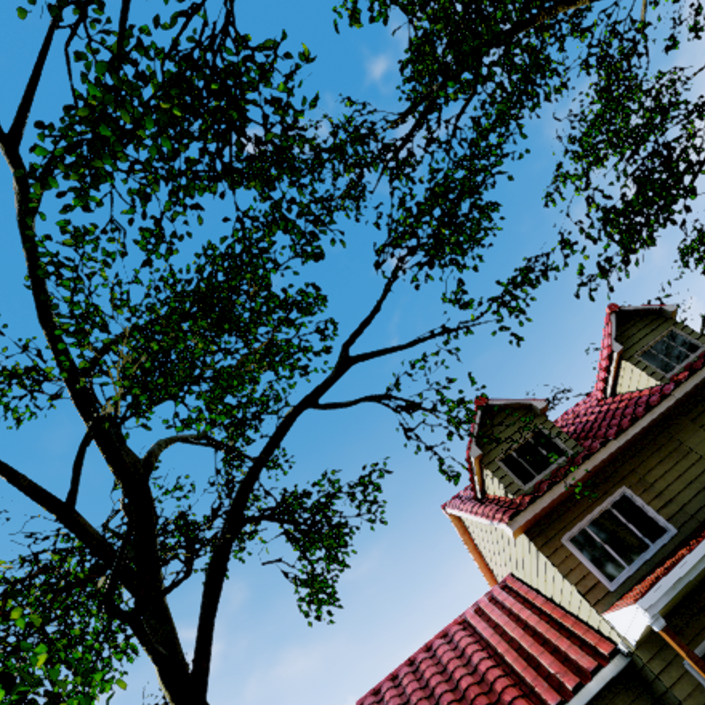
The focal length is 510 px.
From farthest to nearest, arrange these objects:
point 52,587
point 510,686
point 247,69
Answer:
point 52,587 → point 510,686 → point 247,69

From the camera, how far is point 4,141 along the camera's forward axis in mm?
9744

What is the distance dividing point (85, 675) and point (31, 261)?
8192 mm

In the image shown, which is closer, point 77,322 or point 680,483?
point 77,322

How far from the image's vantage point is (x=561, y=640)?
10.4 metres

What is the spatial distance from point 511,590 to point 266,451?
827 cm

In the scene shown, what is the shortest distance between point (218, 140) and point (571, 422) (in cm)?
1221

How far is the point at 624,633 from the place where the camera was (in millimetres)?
8981

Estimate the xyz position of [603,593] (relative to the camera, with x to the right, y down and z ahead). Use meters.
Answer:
(5.08, 4.88, 9.70)

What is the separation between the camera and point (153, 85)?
6.21 metres

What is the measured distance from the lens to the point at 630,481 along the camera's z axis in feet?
36.2

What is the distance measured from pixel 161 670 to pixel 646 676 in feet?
29.2

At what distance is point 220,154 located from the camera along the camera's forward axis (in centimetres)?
866

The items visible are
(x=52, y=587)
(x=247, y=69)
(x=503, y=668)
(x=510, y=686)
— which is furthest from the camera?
(x=52, y=587)

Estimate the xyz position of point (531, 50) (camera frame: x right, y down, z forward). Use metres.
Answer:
(4.68, -7.81, 13.09)

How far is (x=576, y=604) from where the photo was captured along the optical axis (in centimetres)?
1041

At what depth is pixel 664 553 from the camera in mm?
9847

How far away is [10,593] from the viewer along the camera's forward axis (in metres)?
5.48

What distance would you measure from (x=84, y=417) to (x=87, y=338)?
2.80 meters

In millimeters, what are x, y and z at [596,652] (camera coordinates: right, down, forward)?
(4934, 6057, 9647)

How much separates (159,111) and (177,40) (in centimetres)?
248

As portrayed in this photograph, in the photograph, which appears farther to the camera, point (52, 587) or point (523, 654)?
point (52, 587)

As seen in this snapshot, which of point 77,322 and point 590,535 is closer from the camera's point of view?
point 77,322
